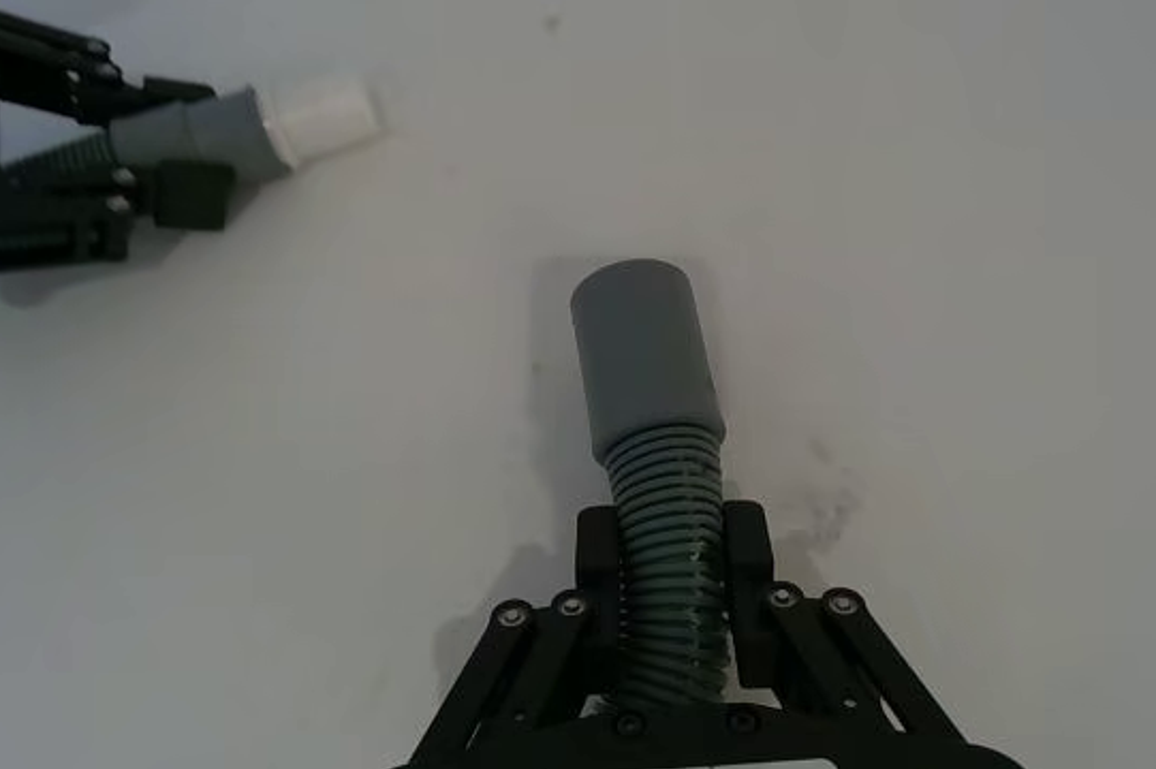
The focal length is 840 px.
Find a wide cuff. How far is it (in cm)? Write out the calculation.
Pixel: (637, 344)
Edges: (579, 368), (704, 341)
Span in pixels = √((704 - 579)² + (368 - 341)²) = 128 px
Actual span ≈ 2.7 cm
Distance = focal length · actual span / span in pixels = 840 · 2.7 / 128 = 17.7 cm
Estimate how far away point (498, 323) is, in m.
0.207
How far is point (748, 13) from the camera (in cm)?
24.8
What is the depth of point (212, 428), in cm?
19.8
